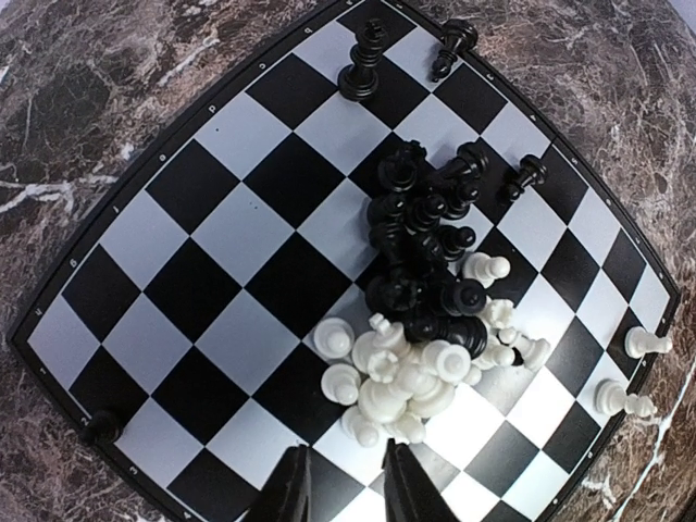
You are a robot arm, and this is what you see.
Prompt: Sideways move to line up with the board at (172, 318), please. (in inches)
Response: Just about 2.8 in left.

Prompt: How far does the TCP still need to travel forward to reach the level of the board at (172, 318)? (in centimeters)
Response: Around 5.8 cm to go.

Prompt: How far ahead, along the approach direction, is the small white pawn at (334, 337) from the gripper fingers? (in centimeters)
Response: The small white pawn at (334, 337) is 5.6 cm ahead.

